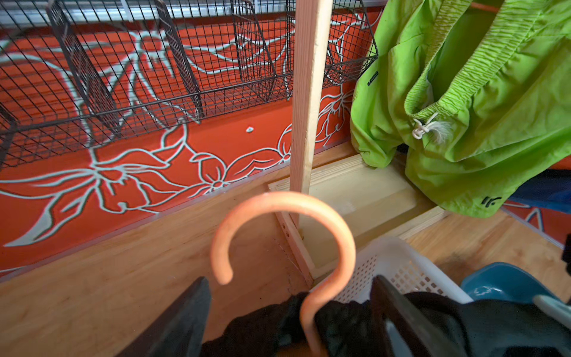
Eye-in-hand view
**Question:** Which side would I find the white basket at (389, 258) on relative to my fingers, left or right?
**Answer:** right

**Question:** How far forward, along the gripper's axis, is the white basket at (389, 258) from the tips of the jaws, in centimeters? Round it.
**Answer:** about 19 cm

